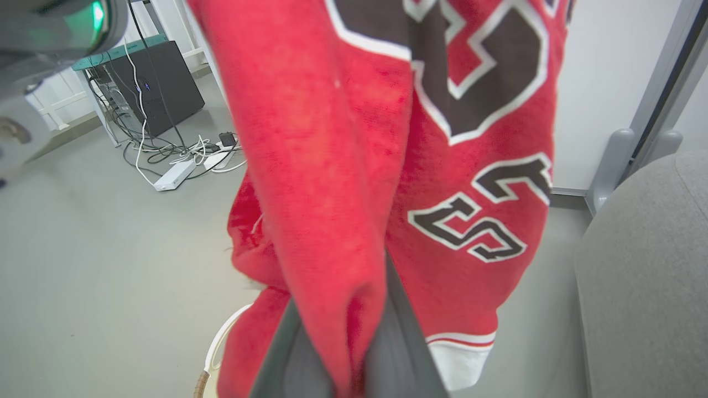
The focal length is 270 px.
Along the camera's viewing axis, the spot at pixel 175,278 is 29.1 in out.
Along the camera's viewing axis, the spot at pixel 594,176 is 23.5 in out.
Along the camera's viewing axis, the spot at pixel 594,96 is 19.8 in out.
Along the camera's viewing axis, the spot at pixel 561,337 is 18.4 in out.
Along the camera's viewing axis, the spot at pixel 652,236 is 10.7 in out.
Along the camera's viewing axis, the spot at pixel 548,343 is 18.3 in out.
